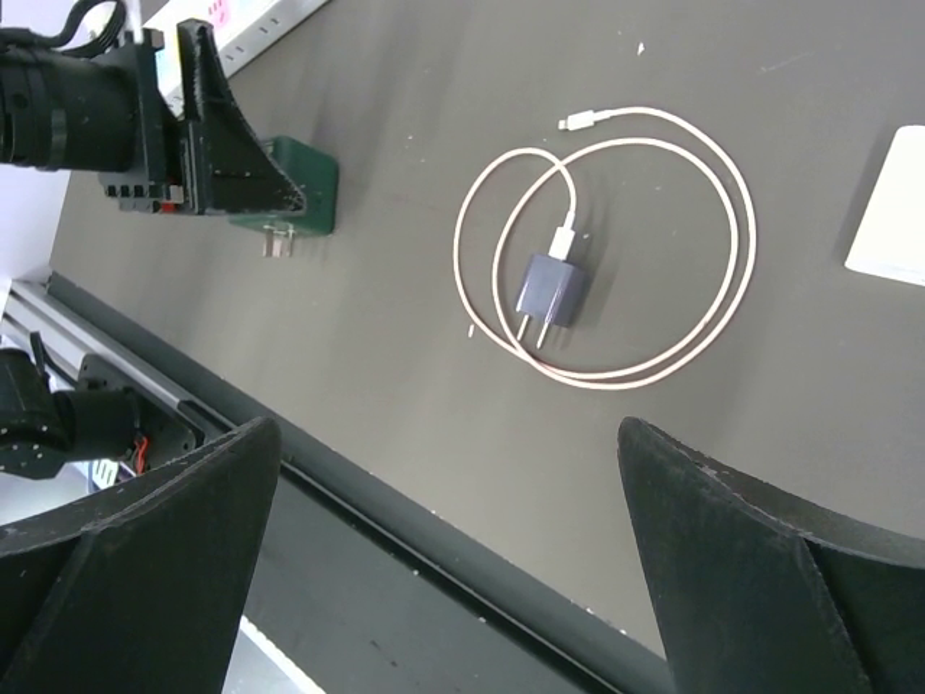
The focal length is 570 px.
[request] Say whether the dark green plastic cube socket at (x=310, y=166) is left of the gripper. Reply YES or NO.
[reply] YES.
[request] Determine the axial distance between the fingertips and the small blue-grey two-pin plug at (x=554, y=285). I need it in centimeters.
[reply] Measured along the approach axis, the fingertips are short of the small blue-grey two-pin plug at (x=554, y=285) by 14.0cm.
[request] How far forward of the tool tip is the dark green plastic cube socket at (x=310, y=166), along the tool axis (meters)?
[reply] The approach depth from the fingertips to the dark green plastic cube socket at (x=310, y=166) is about 0.279m.
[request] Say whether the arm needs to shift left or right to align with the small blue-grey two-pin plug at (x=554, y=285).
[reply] To bring the tool in line with the small blue-grey two-pin plug at (x=554, y=285), nudge it right.
